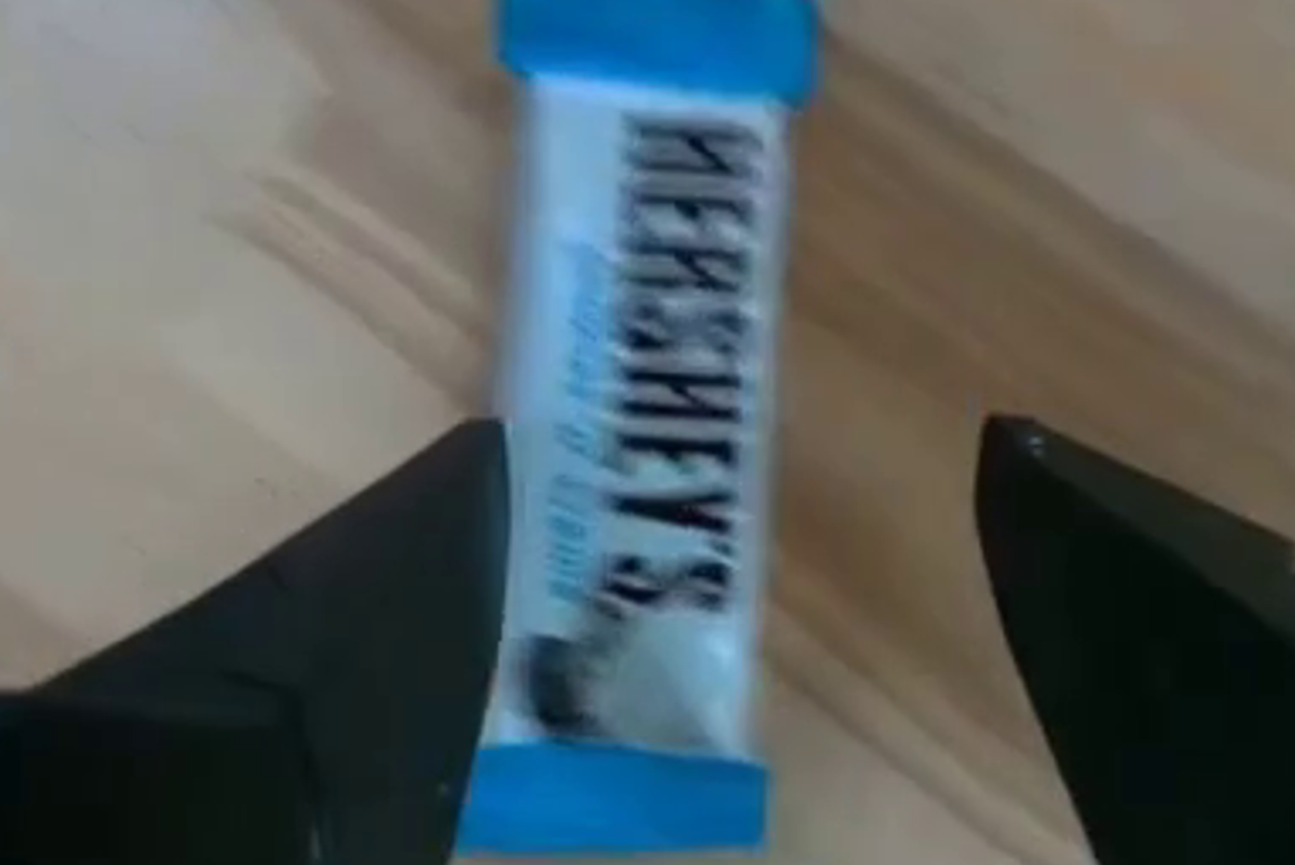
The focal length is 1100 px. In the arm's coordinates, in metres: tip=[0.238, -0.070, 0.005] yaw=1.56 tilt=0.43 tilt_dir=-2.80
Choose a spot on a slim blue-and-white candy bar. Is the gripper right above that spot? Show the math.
Slim blue-and-white candy bar: at (652, 391)
Where the gripper would land: (767, 452)
Error right in the image ≈ -0.012 m
Error up in the image ≈ 0.007 m
Image right, in the arm's axes = (cos(yaw), sin(yaw)) = (cos(1.56), sin(1.56)) = (0.011, 1.000)
Image up, in the arm's axes = (-sin(yaw), cos(yaw)) = (-1.000, 0.011)
Move = error right · image right + error up · image up = -0.012 · (0.011, 1.000) + 0.007 · (-1.000, 0.011) = (-0.007, -0.012) m
Target = tip + move = (0.238, -0.070) + (-0.007, -0.012) = (0.231, -0.082) m
Distance to move = √((-0.007)² + (-0.012)²) = 0.014 m
Lined up (within 0.02 m)? 0.014 < 0.02, so yes
